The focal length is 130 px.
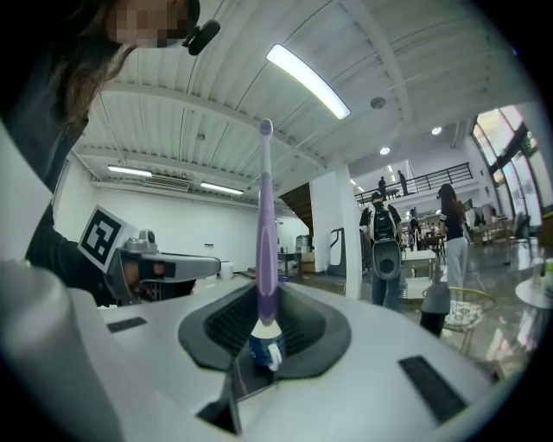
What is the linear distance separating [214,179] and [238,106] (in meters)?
2.322

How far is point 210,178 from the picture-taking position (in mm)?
3279

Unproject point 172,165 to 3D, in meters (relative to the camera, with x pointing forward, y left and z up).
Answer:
(2.299, 2.156, 1.178)

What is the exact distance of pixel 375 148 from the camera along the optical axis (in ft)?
5.804

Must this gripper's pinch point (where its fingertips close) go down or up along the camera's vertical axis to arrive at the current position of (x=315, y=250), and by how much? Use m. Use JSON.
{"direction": "down", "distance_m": 0.646}

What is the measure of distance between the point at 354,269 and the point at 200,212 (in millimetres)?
4280

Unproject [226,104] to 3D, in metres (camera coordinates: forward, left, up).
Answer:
(1.357, 0.606, 1.557)

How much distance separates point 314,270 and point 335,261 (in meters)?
0.545

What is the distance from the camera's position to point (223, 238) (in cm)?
415.7

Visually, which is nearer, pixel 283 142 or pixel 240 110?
pixel 240 110

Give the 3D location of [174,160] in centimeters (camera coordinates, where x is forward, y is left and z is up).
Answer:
(233.0, 213.2, 131.0)

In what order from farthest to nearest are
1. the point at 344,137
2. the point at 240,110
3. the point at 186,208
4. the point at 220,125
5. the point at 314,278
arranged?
the point at 186,208
the point at 314,278
the point at 344,137
the point at 220,125
the point at 240,110

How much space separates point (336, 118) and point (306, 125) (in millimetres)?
485

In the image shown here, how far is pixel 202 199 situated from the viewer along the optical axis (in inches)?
150.15

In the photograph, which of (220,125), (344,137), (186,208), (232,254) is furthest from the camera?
(232,254)

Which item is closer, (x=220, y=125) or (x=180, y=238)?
(x=220, y=125)

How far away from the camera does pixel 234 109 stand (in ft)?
4.775

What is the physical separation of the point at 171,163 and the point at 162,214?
174.9cm

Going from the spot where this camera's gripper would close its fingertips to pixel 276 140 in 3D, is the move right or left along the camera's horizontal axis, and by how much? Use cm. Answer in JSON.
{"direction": "right", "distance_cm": 8.6}

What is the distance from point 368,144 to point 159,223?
5400 mm

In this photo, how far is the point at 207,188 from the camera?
3849 mm

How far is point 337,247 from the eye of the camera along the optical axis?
8.559 ft

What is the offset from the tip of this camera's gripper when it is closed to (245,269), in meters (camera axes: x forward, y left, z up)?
(4.321, 0.925, -1.742)

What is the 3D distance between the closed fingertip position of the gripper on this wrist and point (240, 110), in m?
2.154

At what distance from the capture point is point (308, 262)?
2.921 meters

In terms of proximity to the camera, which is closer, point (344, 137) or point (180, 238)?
point (344, 137)

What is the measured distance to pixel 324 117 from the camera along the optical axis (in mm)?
1596
